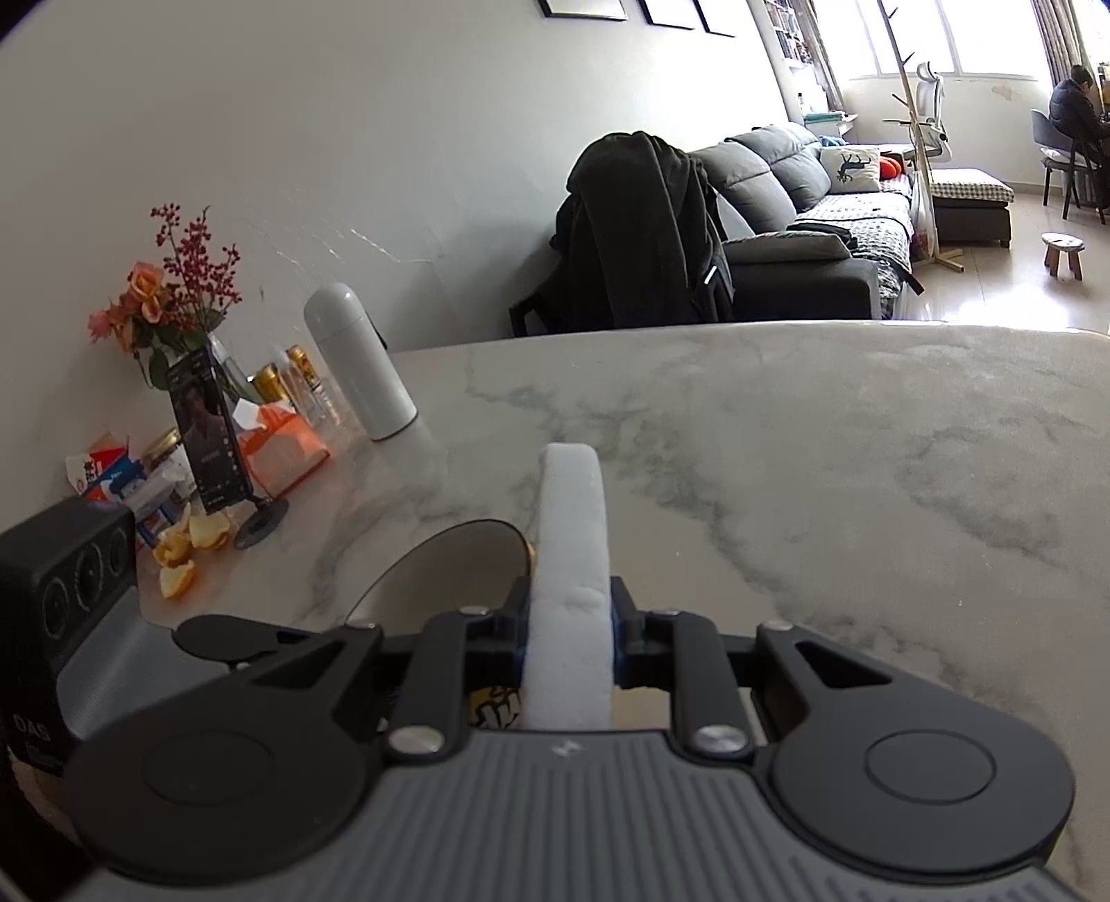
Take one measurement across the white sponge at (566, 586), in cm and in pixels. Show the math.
Actual size: about 1.6 cm
Edge pixels: (532, 585), (609, 589)
Size in the image = sqrt((609 - 532)^2 + (589 - 585)^2) = 77 px
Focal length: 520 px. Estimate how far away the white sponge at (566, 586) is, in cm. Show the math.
Depth = focal length * actual size / size in the image = 520 * 1.6 / 77 = 10.8 cm
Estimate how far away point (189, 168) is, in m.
0.636
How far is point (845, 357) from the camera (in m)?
0.369
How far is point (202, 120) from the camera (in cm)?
62.2
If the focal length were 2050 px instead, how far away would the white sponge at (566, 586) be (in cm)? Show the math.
Depth = focal length * actual size / size in the image = 2050 * 1.6 / 77 = 42.6 cm
